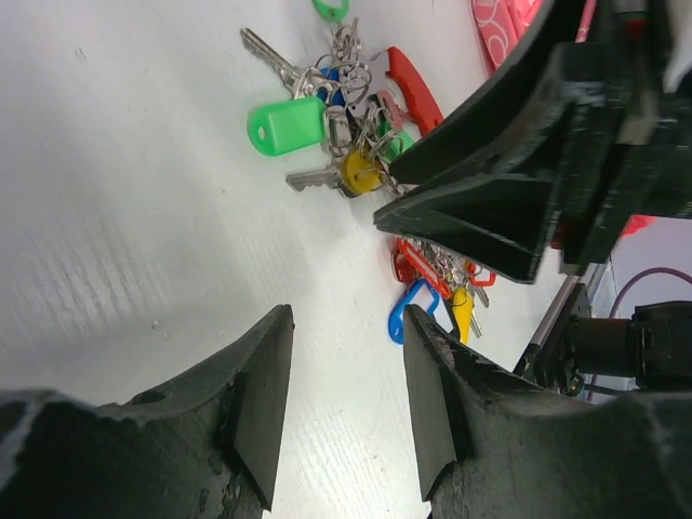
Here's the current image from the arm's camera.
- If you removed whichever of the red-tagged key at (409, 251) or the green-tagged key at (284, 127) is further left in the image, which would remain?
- the red-tagged key
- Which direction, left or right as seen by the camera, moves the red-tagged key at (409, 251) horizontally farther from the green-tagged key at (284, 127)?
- right
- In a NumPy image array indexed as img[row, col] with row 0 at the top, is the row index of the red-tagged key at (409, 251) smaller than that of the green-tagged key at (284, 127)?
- no
